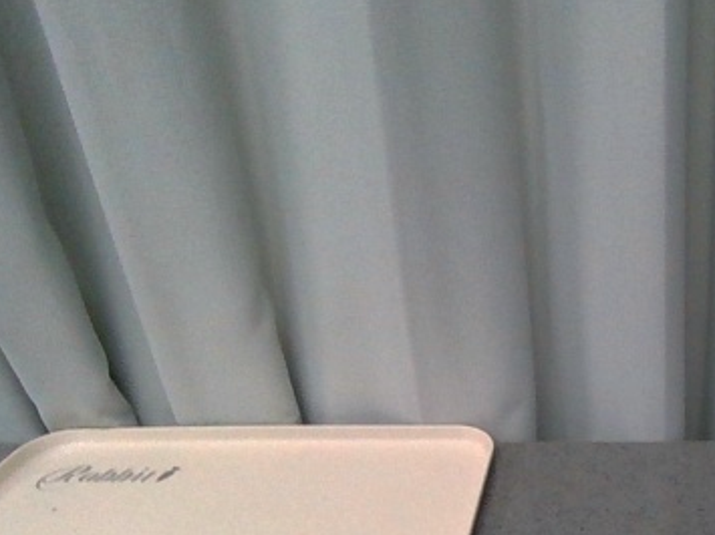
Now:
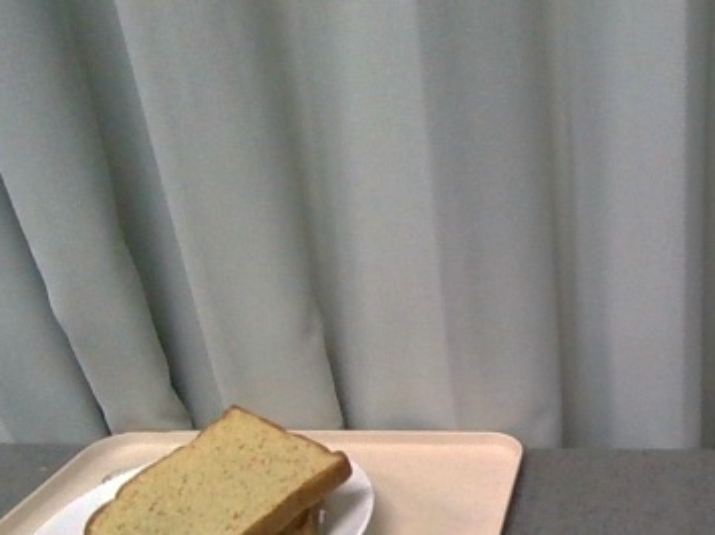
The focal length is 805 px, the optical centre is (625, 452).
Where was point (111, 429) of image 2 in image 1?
[47, 425]
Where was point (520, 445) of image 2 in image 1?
[491, 439]
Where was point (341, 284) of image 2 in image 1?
[292, 269]
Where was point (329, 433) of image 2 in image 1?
[282, 429]
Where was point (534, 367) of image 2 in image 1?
[505, 356]
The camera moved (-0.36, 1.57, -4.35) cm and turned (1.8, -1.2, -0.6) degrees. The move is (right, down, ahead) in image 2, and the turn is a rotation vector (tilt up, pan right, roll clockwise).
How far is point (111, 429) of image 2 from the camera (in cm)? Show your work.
Same point in image 1: (47, 425)
Lens distortion: too large to triangulate
Depth by eye ≈ 70.2 cm
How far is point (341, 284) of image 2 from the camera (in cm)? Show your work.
Same point in image 1: (292, 269)
Lens distortion: small
Without the rotation = (292, 269) rotated by (-1.8, 1.2, 0.6) degrees = (315, 293)
Parallax in x = 315 - 341 = -26 px
Pixels from centre = 315 - 625 = -310 px
Depth = (focal length * move right - pixels from centre * move ahead) / parallax = (805 * (-0.36) - (-310) * (-4.35)) / (-26) = (-289.8 - 1348.5) / (-26) = -1638.3 / (-26) = 63.0 cm
